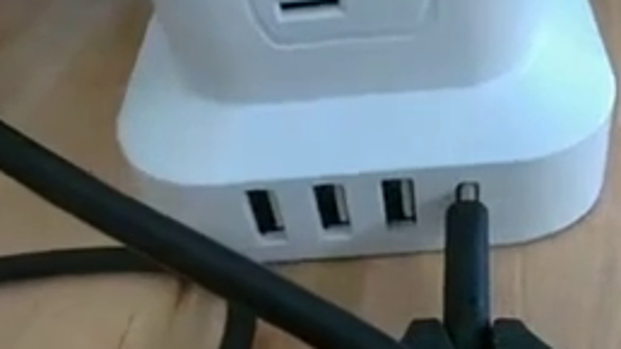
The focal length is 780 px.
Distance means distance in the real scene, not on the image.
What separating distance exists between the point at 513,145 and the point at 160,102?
0.059 metres

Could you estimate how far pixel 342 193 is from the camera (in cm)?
12.3

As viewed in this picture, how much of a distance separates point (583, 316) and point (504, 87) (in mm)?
38

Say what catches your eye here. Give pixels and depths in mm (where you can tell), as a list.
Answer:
- cube (352,8): 116 mm
- black USB cable (63,198)

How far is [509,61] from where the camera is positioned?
124mm

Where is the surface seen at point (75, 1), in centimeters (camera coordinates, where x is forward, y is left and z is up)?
(22.6, 6.3, 4.7)

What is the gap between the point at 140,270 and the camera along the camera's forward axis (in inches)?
5.55

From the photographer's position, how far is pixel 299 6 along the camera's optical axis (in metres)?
0.119

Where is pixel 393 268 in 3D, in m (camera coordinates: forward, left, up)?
(0.131, -0.014, -0.016)

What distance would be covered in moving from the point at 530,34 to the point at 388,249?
0.042m

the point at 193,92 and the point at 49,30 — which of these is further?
the point at 49,30

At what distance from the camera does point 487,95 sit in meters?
0.124

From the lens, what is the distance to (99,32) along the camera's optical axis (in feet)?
0.688

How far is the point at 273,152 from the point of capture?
0.124m

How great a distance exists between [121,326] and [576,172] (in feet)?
0.258

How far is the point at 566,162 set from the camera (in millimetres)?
119

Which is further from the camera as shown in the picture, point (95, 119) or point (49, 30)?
point (49, 30)

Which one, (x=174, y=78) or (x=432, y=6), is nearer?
(x=432, y=6)
